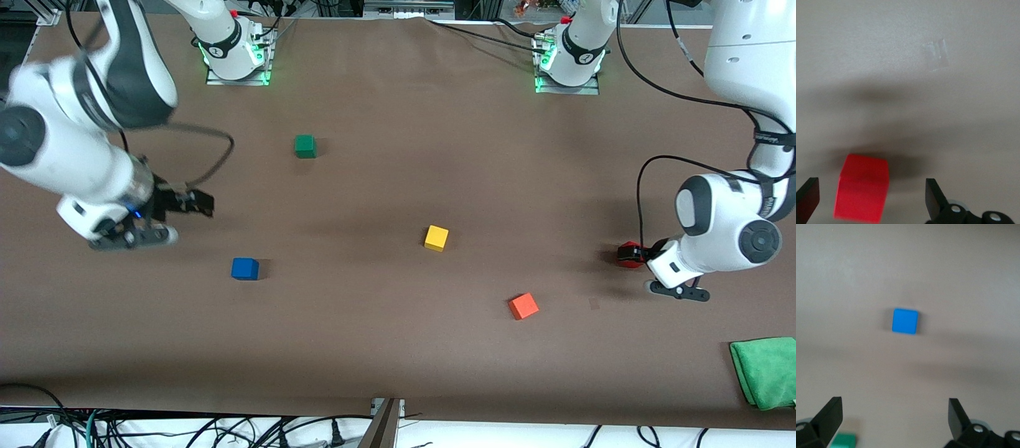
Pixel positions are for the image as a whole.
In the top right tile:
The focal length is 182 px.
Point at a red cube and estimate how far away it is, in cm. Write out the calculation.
Position in the image: (861, 193)
Endpoints: (837, 184), (887, 193)
Span in the image = √((887 - 837)² + (193 - 184)²) = 51 px
Real span ≈ 4.8 cm
Distance from the camera = focal length · real span / span in the image = 182 · 4.8 / 51 = 17.1 cm
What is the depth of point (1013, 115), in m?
0.210
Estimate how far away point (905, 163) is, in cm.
22.0
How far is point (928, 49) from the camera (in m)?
0.191
